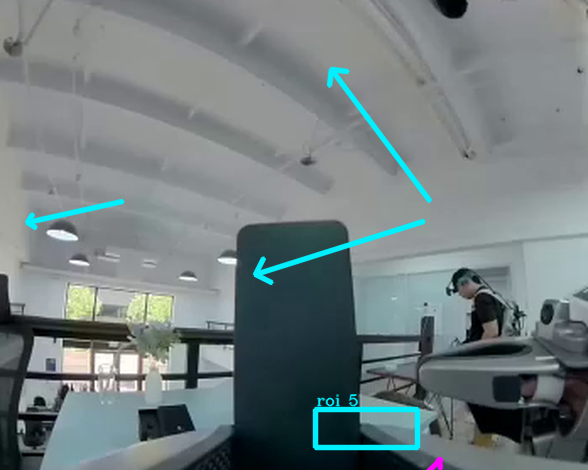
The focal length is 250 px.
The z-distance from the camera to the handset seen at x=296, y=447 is 0.07m.
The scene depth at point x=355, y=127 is 3.36m.
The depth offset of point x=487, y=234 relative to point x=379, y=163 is -1.05m.
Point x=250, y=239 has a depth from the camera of 0.10m.
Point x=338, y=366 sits 0.08m from the camera.
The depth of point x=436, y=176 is 3.57m.
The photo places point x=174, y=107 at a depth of 3.41m.
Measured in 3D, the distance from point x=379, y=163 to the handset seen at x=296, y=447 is 4.09m.
